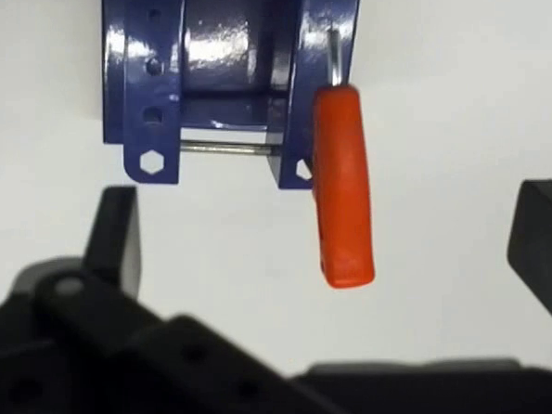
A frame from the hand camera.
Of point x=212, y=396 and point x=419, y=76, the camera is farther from point x=419, y=76.
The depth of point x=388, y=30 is 34.2 centimeters.
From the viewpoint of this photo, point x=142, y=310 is 10.4 centimeters away.
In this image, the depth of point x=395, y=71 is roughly 35.1 centimeters.
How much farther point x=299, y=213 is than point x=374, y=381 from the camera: 29.3 centimeters.
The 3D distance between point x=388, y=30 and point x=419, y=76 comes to 2.9 centimeters.
